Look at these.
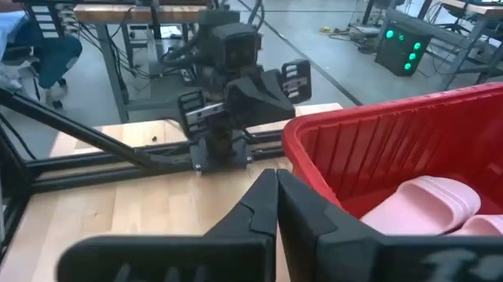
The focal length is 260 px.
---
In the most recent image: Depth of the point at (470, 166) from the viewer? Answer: I'd say 0.52m.
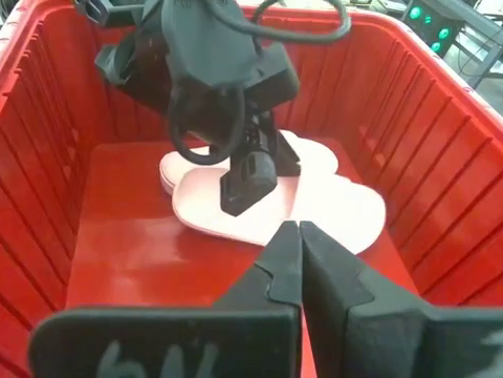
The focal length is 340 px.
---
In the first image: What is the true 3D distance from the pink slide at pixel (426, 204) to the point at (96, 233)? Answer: About 0.55m apart.
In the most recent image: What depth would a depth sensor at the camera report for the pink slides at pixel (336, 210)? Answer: 0.42m.
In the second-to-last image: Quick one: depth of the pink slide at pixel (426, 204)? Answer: 0.44m or so.
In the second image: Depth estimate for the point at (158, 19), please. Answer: It's 0.23m away.
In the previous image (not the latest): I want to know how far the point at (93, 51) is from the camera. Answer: Depth: 2.86m.
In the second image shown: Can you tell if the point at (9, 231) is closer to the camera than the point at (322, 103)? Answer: yes
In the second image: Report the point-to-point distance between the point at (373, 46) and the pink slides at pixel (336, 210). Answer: About 0.24m.
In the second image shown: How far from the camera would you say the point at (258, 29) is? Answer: 0.23m from the camera.
